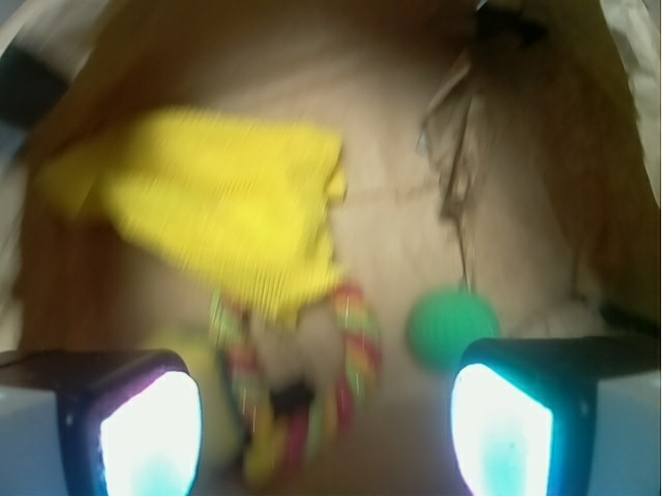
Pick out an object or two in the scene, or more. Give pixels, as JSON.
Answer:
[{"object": "plain green ball", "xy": [450, 327]}, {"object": "rope ring", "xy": [314, 406]}, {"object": "bright yellow cloth", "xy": [221, 211]}]

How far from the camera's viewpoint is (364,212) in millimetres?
168
